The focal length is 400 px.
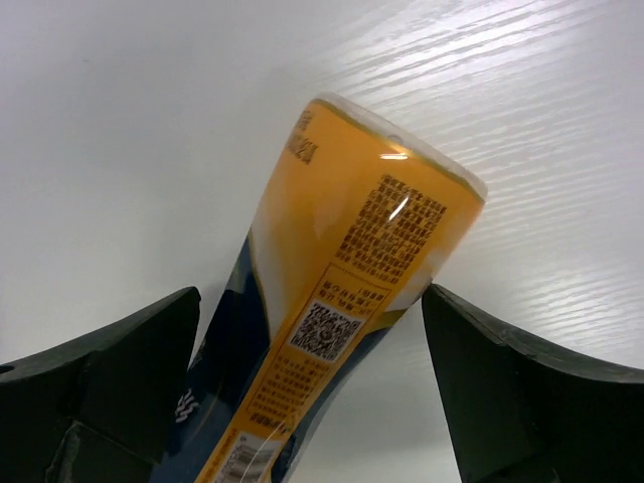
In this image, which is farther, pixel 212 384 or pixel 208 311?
pixel 208 311

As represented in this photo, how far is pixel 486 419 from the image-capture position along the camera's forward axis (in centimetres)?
9.2

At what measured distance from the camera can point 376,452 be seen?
7.50 inches

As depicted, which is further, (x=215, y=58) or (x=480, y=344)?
(x=215, y=58)

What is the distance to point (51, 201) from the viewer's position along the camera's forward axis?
0.192m

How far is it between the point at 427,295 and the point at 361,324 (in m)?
0.043

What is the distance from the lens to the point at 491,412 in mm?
90

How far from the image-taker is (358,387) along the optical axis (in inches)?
7.28

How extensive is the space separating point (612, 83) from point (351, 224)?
0.120 m

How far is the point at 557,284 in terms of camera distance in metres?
0.161

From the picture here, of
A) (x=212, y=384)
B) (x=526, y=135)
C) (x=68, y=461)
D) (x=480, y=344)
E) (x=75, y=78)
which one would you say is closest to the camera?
(x=68, y=461)

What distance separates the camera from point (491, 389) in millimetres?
90

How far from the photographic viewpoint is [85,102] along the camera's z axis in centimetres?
17.8

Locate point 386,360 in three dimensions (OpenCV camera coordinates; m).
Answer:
(0.028, 0.053, 0.180)

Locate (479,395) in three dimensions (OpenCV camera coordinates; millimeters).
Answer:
(38, 37, 97)

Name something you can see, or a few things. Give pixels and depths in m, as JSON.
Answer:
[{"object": "bottle", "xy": [346, 263], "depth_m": 0.105}]

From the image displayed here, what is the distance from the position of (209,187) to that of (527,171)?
0.435ft

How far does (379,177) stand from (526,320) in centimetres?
11.0
